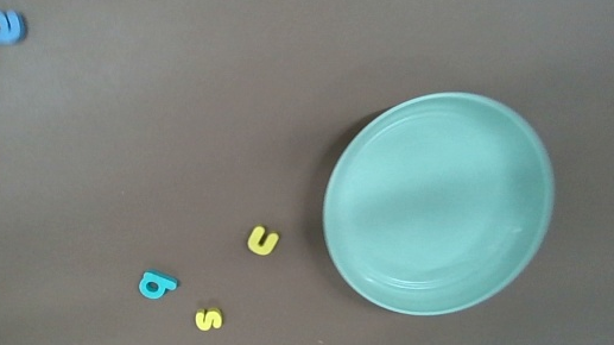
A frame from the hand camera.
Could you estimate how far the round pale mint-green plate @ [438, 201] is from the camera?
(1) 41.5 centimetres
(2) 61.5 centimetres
1
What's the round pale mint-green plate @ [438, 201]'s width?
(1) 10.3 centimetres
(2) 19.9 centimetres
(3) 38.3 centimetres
2
